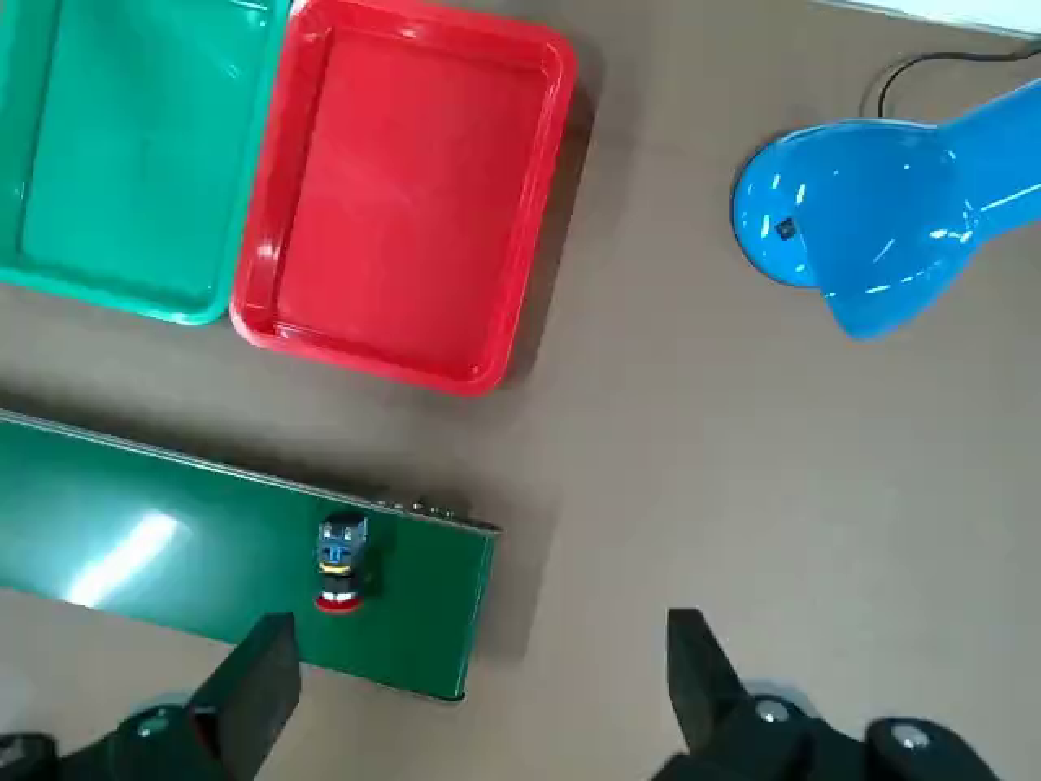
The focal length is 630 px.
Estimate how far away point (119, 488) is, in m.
0.554
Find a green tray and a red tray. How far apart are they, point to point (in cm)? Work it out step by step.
Green tray: at (121, 527), depth ≈ 55.7 cm
Red tray: at (417, 121), depth ≈ 58.5 cm
Difference across the image ≈ 45.5 cm
Depth difference = 58.5 - 55.7 = 2.8 cm
Distance = sqrt(difference across the image^2 + depth difference^2) = sqrt(45.5^2 + 2.8^2) = 45.6 cm
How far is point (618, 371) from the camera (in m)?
0.591
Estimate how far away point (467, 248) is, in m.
0.589
